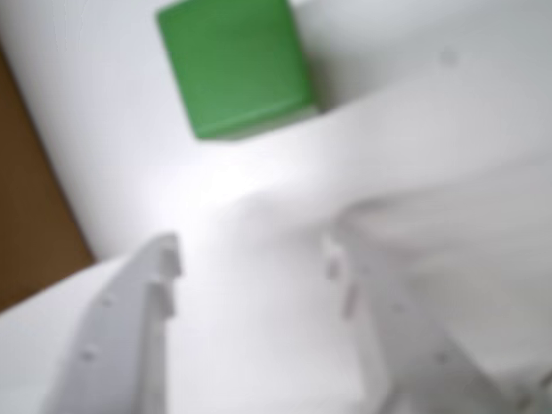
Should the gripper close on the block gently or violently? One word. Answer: Gently
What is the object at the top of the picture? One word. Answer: Cube
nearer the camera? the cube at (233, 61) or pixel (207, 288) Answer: The cube at (233, 61).
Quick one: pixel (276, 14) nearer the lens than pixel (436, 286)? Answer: Yes.
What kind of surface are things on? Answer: A plain white surface
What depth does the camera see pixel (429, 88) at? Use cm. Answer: 15.4 cm.
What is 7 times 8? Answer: It's 56
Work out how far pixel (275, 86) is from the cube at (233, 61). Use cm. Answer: 0.8 cm.
